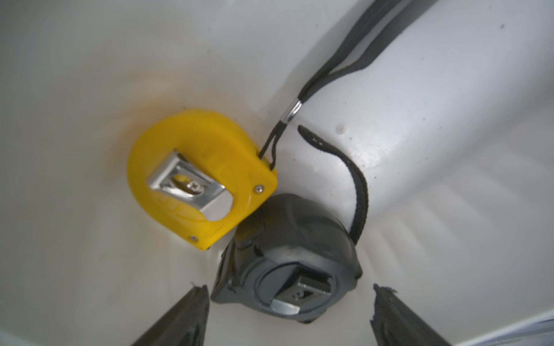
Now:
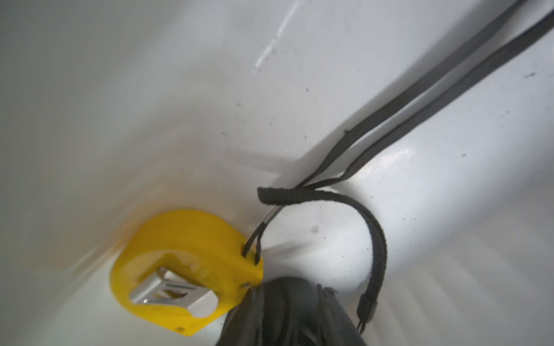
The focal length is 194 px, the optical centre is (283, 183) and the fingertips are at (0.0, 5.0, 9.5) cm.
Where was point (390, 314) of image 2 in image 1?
[385, 246]
